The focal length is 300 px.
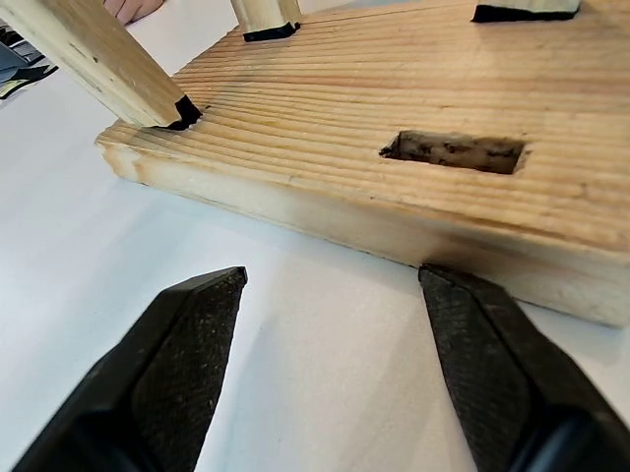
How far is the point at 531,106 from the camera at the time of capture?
9.2cm

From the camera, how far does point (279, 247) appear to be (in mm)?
126

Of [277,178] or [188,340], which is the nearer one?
[188,340]

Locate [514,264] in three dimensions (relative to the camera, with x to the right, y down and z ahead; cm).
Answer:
(4.9, 0.2, 7.7)

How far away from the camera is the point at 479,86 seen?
105 millimetres

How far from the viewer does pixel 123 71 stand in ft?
0.438

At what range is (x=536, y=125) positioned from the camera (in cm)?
8.6

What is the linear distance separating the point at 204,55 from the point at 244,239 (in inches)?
6.93

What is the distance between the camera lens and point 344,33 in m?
0.171

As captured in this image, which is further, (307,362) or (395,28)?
(395,28)

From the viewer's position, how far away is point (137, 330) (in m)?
0.061

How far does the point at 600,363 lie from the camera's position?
0.075 metres

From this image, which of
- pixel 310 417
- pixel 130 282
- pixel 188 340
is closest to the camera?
pixel 188 340

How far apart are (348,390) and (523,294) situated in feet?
0.187

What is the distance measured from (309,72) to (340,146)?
7.1cm

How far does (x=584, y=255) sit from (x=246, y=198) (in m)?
0.114

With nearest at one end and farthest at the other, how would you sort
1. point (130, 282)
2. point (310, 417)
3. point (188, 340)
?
point (188, 340) → point (310, 417) → point (130, 282)

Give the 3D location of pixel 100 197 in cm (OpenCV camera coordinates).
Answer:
(-14.0, -3.6, 18.8)

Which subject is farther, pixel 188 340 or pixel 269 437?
pixel 269 437

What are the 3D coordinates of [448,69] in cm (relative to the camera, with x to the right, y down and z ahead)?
(4.9, -7.3, 11.7)

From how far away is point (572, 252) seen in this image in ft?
0.218

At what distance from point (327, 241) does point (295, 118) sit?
0.057m
